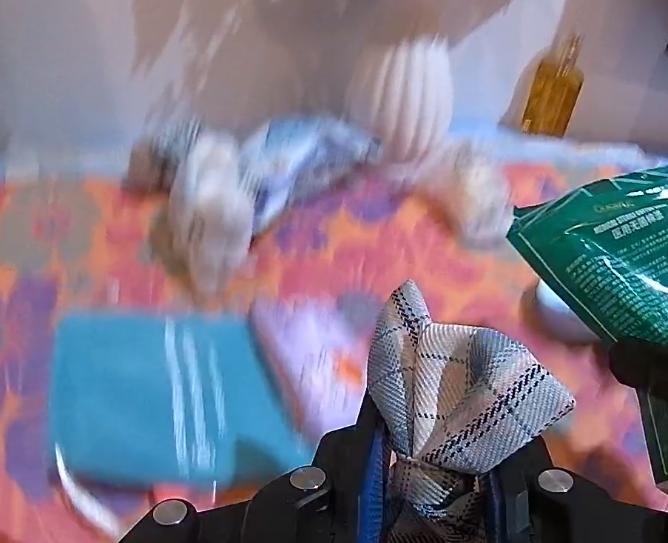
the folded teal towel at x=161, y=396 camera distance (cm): 18.0
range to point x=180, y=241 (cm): 26.4
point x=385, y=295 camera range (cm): 27.3
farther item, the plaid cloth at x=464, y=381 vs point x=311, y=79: point x=311, y=79
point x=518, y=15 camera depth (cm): 40.6
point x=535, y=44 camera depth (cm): 43.3
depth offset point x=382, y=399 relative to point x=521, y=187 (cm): -27.6
